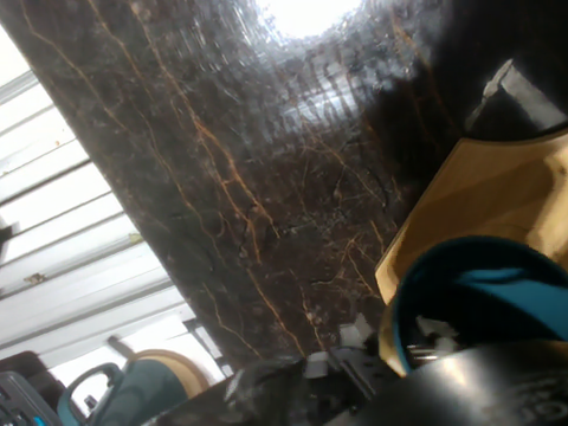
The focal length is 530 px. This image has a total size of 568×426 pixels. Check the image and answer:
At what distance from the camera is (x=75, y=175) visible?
0.410 m

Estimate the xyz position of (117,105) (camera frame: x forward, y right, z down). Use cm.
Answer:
(37.8, -11.5, -7.4)

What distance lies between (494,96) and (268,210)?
0.171 metres

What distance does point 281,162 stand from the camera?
37.6 centimetres

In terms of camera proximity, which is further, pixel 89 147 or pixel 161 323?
pixel 161 323

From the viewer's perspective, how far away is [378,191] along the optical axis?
373mm

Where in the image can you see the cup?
(491,295)

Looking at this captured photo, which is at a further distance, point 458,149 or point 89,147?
point 89,147

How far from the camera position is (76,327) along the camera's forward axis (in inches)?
18.85

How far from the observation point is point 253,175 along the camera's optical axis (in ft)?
1.259

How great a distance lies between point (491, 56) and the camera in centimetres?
32.2

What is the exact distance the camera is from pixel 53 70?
0.374 meters

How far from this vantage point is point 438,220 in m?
0.370

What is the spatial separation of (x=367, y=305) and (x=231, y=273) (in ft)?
0.361

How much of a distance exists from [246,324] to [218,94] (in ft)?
0.629

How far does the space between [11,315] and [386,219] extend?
0.344 metres

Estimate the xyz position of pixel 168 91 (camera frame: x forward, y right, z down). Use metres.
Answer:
(0.367, -0.078, -0.082)

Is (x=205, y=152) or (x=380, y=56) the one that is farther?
(x=205, y=152)
